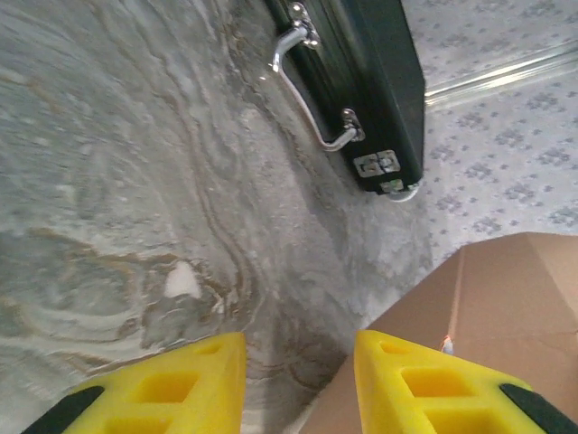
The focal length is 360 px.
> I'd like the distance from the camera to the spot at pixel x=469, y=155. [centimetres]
74.8
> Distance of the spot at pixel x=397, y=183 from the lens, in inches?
14.4
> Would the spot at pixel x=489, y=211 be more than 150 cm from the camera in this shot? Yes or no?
No.
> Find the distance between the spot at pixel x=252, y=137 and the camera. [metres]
0.236
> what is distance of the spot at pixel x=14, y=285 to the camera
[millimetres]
113
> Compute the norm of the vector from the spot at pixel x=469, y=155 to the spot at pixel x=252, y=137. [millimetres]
655
